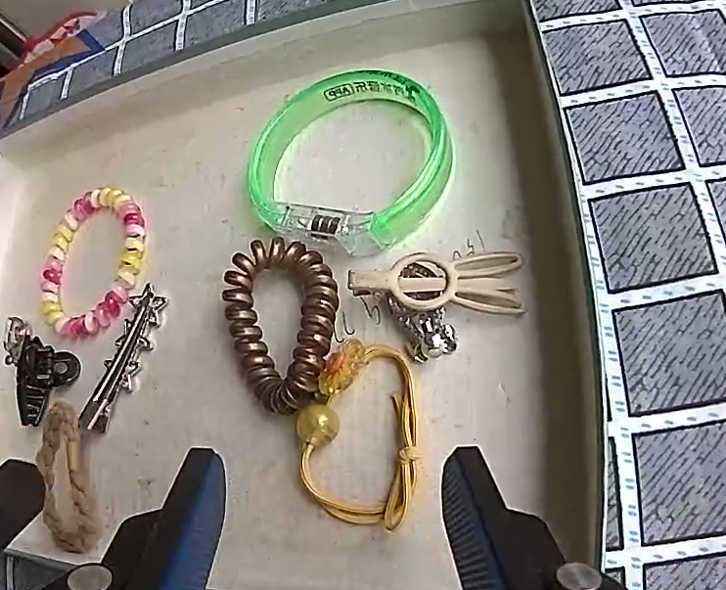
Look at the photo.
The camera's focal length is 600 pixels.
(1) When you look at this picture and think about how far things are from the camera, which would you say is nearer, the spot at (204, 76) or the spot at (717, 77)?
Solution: spot at (717, 77)
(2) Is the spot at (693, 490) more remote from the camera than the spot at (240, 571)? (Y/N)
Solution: N
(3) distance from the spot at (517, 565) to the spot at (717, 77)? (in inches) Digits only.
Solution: 7.8
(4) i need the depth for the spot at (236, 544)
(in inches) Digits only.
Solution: 7.6
